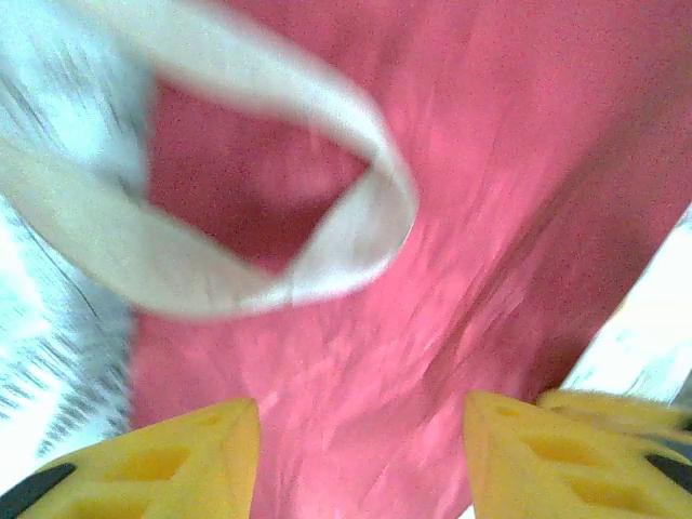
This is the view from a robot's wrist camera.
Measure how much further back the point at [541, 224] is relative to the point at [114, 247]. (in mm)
By about 114 mm.
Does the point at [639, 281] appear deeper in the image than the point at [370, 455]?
yes
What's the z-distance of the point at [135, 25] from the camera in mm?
118 mm, roughly.
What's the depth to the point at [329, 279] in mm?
175 mm from the camera.
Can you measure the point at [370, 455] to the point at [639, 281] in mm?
Just about 285 mm.
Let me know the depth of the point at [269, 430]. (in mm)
195 mm from the camera.
